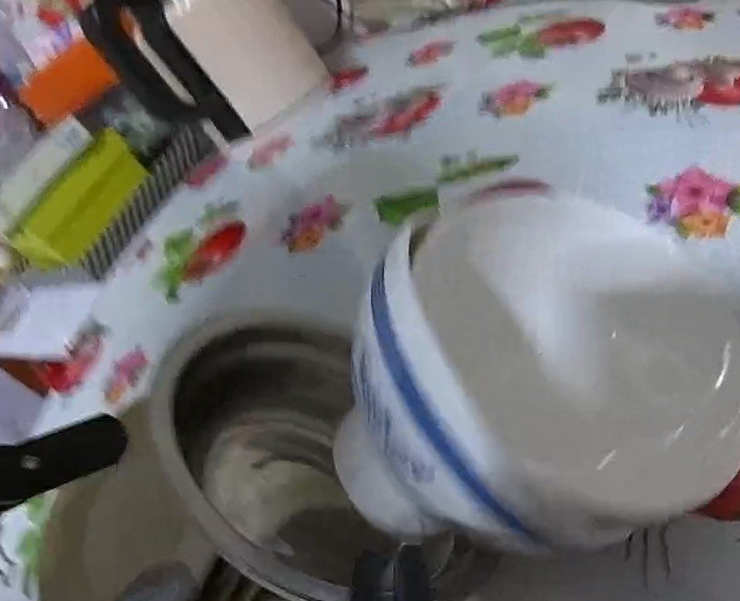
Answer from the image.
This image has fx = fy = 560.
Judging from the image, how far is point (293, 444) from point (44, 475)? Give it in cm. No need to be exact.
9
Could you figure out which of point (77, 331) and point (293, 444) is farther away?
point (77, 331)
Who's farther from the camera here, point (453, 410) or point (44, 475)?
point (44, 475)
